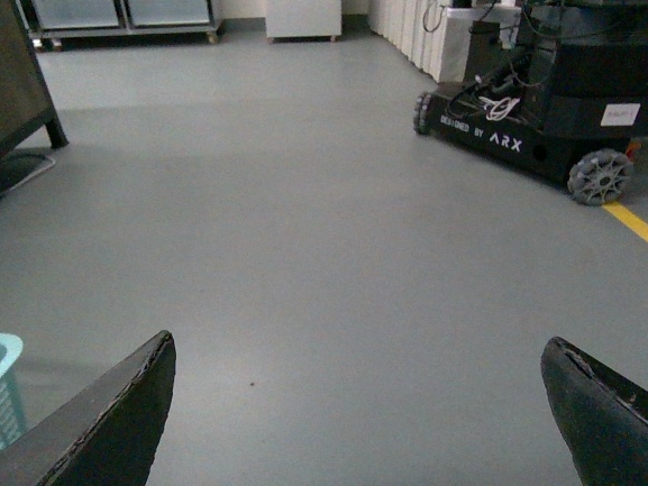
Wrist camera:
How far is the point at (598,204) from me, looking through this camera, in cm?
approximately 122.8cm
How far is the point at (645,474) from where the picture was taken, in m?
approximately 0.072m
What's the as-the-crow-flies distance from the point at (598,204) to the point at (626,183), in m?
approximately 0.086m
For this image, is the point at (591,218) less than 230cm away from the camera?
yes
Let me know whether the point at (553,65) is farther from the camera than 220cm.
no
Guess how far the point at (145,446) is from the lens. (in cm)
approximately 8.5cm
